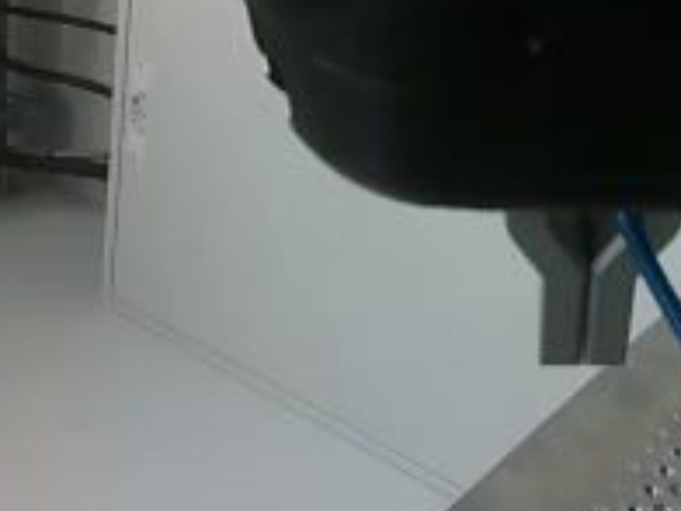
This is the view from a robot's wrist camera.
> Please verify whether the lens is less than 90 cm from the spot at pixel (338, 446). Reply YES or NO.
NO
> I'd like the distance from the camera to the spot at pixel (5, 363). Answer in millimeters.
about 1591 mm
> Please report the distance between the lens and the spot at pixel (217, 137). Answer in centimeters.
about 152.7 cm
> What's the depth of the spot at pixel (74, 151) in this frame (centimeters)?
about 198.3 cm
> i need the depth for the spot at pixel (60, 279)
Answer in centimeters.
about 180.7 cm
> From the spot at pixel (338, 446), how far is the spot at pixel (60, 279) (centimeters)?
about 57.3 cm
